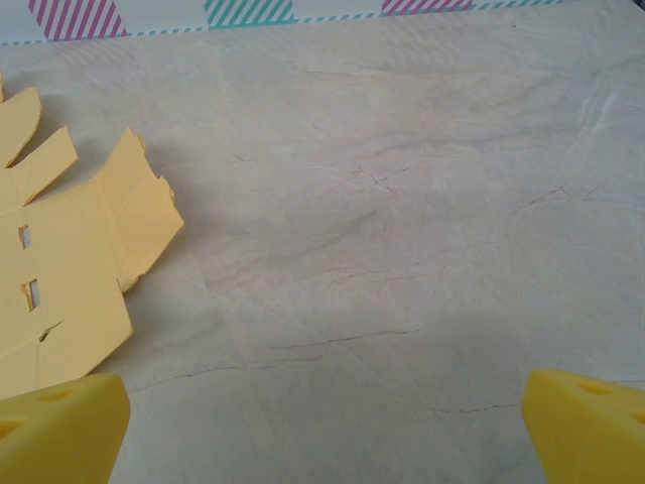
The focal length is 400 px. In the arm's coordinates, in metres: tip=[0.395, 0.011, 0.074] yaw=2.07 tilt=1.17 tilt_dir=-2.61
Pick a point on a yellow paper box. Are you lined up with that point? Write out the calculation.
Yellow paper box: pixel (77, 246)
Spot straight below the gripper: (334, 456)
Error right in the picture ≈ -0.137 m
Error up in the picture ≈ 0.103 m
Picture right, in the arm's axes = (cos(yaw), sin(yaw)) = (cos(2.07), sin(2.07)) = (-0.479, 0.878)
Picture up, in the arm's axes = (-sin(yaw), cos(yaw)) = (-0.878, -0.479)
Move = error right · picture right + error up · picture up = -0.137 · (-0.479, 0.878) + 0.103 · (-0.878, -0.479) = (-0.025, -0.170) m
New position = tip + move = (0.395, 0.011) + (-0.025, -0.170) = (0.370, -0.159) m
Distance to move = √((-0.025)² + (-0.170)²) = 0.172 m
Lined up (within 0.02 m)? 0.172 ≥ 0.02, so no
